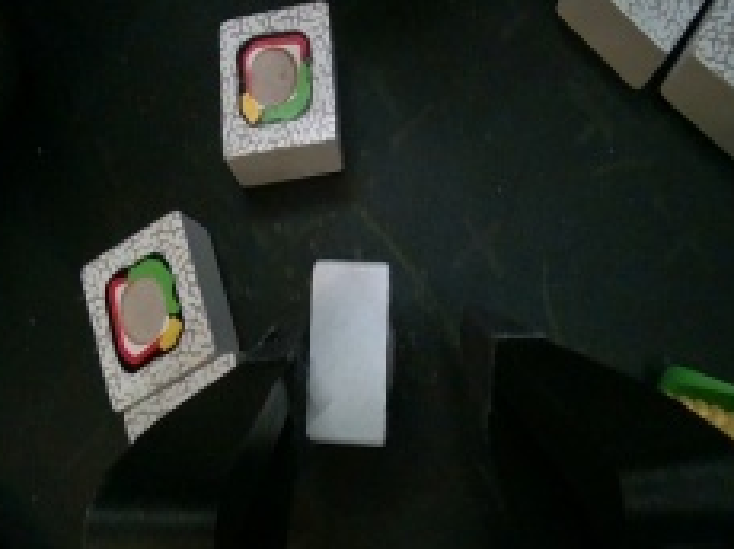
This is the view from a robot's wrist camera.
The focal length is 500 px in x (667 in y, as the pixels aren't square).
(1) If you measured straight from the black table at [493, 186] to the plain white rectangular block at [352, 352] with a ruler, what would you get, in cm? A rough figure will do.
Solution: Around 7 cm.
(2) From this photo, how wide is the plain white rectangular block, in cm? A rough figure will do.
Solution: Close to 2 cm.
(3) The plain white rectangular block and the black table: which one is nearer to the camera?
Solution: The plain white rectangular block, by the look of it.
